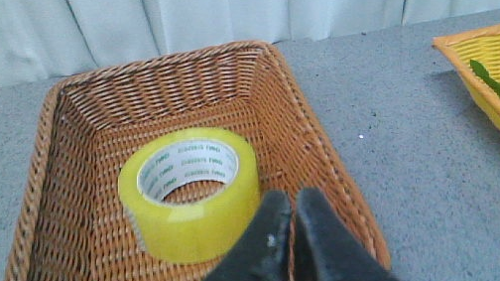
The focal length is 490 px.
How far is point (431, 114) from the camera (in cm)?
53.5
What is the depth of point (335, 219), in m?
0.09
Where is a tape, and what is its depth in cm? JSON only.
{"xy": [193, 232], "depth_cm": 35.6}
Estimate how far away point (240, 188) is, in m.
0.37
